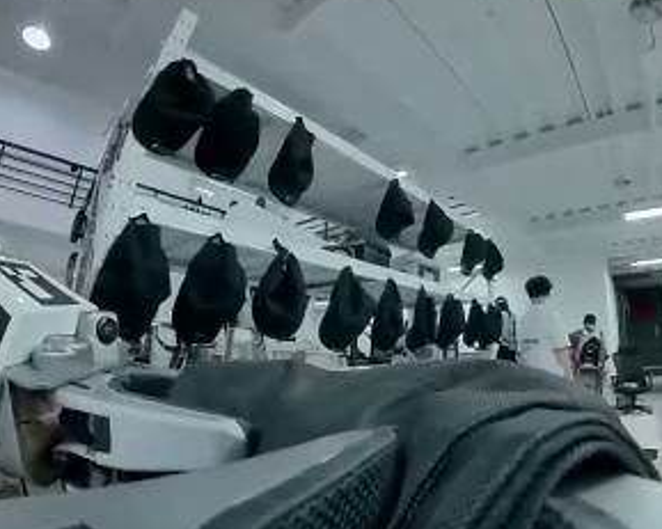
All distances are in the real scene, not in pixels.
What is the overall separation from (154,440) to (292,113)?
3.567ft

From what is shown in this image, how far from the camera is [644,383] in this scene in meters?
3.483

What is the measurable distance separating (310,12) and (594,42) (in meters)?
1.649

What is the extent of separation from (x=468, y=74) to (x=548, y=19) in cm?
65.6

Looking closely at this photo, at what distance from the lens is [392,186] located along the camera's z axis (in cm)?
133.9

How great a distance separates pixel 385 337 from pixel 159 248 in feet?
2.640

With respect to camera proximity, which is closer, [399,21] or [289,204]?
[289,204]

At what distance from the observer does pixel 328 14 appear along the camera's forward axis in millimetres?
1537

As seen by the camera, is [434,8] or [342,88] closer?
[434,8]

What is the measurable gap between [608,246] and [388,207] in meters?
4.546

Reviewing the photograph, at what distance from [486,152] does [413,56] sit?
48.89 inches

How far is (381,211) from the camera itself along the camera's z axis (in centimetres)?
132.9

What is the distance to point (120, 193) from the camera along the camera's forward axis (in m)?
0.740

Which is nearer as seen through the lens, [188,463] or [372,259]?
[188,463]

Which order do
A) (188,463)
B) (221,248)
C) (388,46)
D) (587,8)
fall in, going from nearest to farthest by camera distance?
(188,463) < (221,248) < (587,8) < (388,46)

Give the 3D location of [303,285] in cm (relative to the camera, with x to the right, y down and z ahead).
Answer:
(-7.6, 5.6, 97.1)

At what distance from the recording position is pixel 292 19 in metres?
1.679

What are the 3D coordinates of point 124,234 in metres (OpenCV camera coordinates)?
(-0.420, -0.058, 0.693)

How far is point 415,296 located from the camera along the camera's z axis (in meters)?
1.492

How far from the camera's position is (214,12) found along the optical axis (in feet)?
5.871

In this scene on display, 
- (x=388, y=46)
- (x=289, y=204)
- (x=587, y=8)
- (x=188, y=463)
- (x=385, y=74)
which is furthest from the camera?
(x=385, y=74)

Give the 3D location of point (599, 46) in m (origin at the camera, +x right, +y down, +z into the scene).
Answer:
(1.529, -1.361, 1.459)

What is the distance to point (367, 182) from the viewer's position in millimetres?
1462
